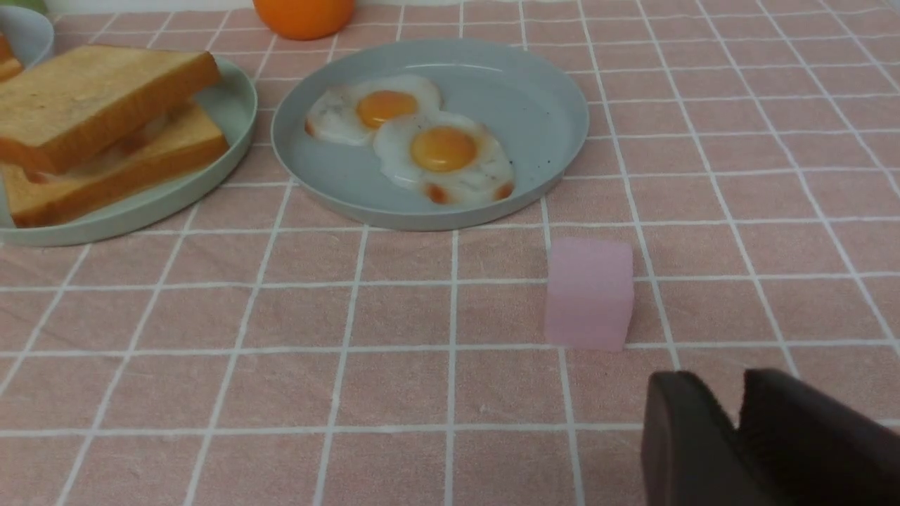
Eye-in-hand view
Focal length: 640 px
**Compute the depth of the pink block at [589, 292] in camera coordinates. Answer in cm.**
26.2 cm

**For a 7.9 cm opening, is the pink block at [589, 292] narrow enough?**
Yes

